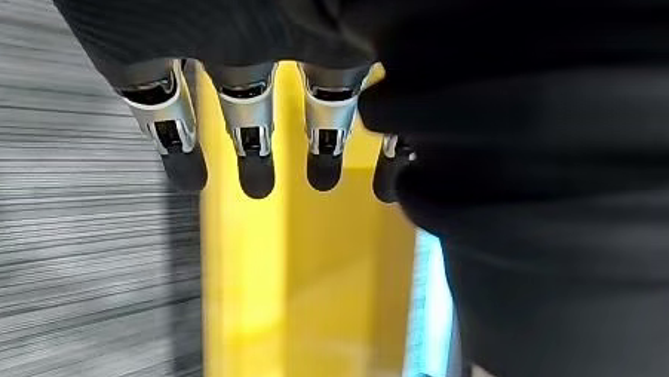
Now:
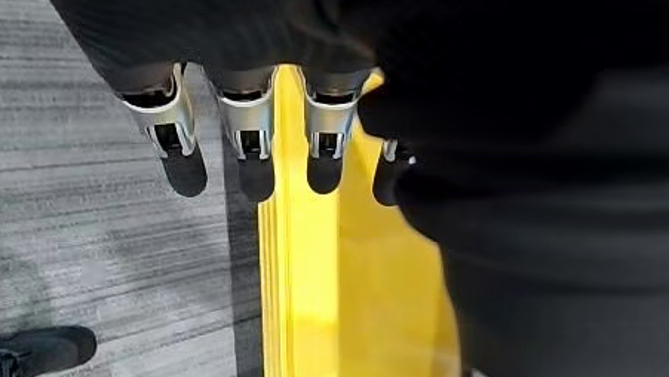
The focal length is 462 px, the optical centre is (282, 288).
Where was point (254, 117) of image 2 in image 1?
on the gripper
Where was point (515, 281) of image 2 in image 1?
on the gripper
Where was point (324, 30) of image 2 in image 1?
on the gripper
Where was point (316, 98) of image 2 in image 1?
on the gripper
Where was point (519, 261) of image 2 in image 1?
on the gripper
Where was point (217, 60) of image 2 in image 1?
on the gripper
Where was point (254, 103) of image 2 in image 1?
on the gripper
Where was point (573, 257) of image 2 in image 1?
on the gripper
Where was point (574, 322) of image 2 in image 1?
on the gripper
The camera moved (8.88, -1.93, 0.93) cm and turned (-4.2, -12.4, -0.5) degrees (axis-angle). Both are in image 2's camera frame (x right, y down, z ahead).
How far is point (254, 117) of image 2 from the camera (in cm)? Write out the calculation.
Match in image 1: it moves with the camera, so can't triangulate
Depth by eye ≈ 15.2 cm
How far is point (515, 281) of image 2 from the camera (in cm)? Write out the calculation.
Match in image 1: it moves with the camera, so can't triangulate
Depth by eye ≈ 6.0 cm
